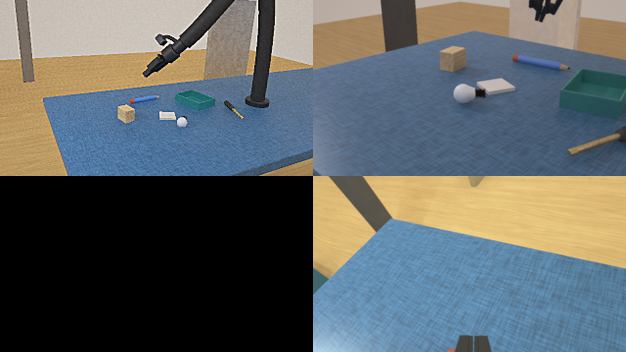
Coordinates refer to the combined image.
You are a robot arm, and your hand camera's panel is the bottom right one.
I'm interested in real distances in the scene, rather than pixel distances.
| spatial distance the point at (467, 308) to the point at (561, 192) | 1.48 m. |
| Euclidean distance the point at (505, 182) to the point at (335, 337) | 1.72 m. |
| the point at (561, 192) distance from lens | 1.44 m. |
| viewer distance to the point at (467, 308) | 0.25 m. |
